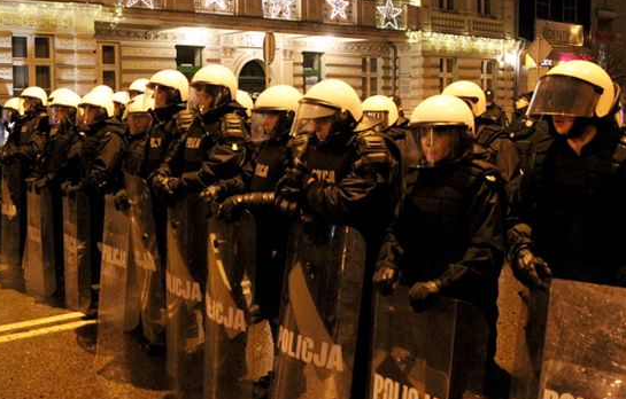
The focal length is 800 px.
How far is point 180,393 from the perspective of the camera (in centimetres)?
499

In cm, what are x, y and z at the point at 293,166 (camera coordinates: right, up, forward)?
(-11, 18, 450)

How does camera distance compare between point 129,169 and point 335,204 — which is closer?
point 335,204

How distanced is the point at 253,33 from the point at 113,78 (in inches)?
174

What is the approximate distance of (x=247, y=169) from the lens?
527 centimetres

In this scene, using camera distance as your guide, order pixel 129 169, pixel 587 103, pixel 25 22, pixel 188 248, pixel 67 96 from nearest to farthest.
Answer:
pixel 587 103, pixel 188 248, pixel 129 169, pixel 67 96, pixel 25 22

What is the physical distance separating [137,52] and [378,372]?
18.6m

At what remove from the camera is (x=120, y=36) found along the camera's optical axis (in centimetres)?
2034

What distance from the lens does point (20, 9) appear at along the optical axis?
1845 cm

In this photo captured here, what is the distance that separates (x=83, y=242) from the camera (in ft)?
21.2

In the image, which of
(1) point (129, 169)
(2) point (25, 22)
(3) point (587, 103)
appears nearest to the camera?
(3) point (587, 103)

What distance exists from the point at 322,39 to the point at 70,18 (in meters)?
8.33

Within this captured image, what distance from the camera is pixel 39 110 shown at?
9142 millimetres

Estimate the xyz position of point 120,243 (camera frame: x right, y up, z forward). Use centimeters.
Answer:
(-138, -32, 578)

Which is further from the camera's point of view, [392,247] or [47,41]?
[47,41]

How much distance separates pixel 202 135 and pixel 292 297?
227 centimetres

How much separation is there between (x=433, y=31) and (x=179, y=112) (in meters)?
22.8

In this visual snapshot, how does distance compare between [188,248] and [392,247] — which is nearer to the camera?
[392,247]

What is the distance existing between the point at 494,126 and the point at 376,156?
2.77 m

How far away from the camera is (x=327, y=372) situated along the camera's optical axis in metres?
3.53

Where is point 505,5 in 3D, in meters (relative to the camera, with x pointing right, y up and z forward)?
(7.40, 7.46, 30.78)

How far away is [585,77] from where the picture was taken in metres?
3.66

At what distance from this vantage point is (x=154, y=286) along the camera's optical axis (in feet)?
18.0
